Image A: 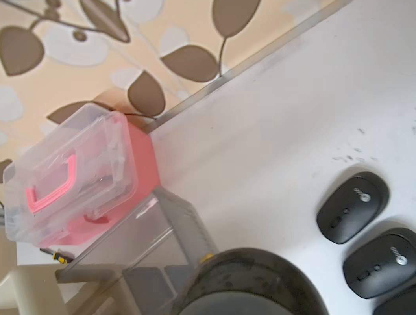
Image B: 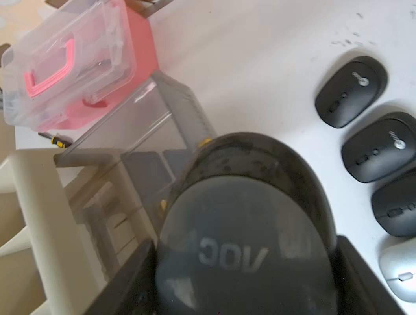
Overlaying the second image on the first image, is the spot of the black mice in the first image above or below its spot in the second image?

Below.

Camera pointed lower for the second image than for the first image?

Yes.

